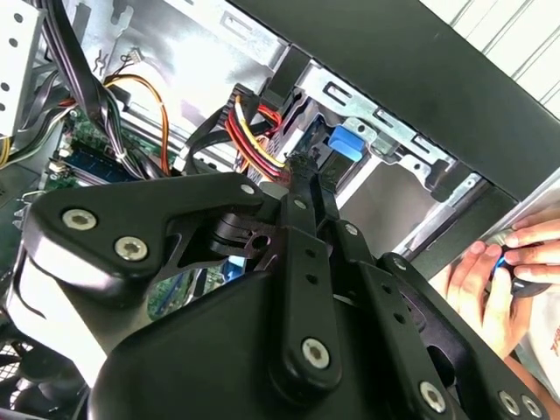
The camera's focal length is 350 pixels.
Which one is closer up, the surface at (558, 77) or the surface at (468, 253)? surface at (558, 77)
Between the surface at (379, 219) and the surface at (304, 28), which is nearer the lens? surface at (304, 28)
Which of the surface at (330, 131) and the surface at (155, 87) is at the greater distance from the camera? surface at (155, 87)
